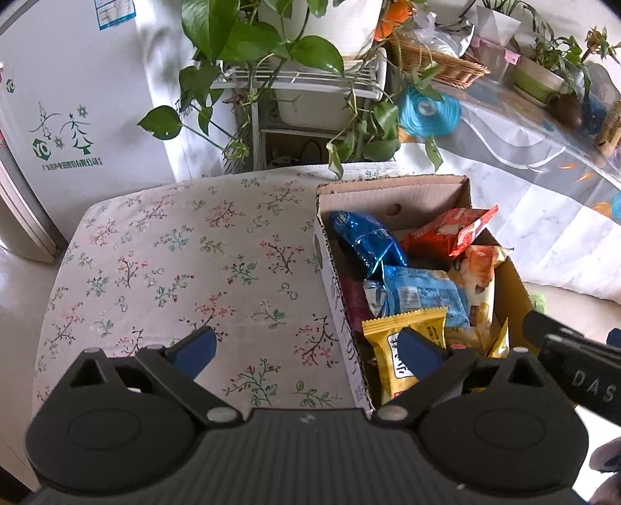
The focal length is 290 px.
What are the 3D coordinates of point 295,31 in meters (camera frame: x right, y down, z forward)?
(-0.014, -0.264, 0.254)

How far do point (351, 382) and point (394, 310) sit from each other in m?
0.080

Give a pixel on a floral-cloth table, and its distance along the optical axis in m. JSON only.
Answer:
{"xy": [186, 256], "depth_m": 0.336}

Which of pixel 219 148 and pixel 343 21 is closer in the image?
pixel 343 21

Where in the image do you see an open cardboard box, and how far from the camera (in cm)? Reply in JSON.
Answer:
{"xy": [392, 190], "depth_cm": 30.0}

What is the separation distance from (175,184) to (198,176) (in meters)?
0.069

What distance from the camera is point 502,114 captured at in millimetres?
365

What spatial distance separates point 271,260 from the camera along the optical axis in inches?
13.31

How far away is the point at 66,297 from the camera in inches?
11.36

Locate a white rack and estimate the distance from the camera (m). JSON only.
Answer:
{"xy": [303, 78], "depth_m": 0.326}

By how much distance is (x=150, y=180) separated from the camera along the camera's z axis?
42.2 cm

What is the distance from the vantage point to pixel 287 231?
36.7 cm

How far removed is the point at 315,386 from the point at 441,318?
129mm

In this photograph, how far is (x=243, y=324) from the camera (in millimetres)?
286

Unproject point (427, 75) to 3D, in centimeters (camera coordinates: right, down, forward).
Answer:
(17.3, -26.7, 32.5)

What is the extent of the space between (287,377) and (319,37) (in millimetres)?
360

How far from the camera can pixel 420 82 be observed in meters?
0.335

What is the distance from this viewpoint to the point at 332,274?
252mm

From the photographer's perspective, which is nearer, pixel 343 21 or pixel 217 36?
pixel 217 36

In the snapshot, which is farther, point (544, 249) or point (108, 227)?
point (544, 249)
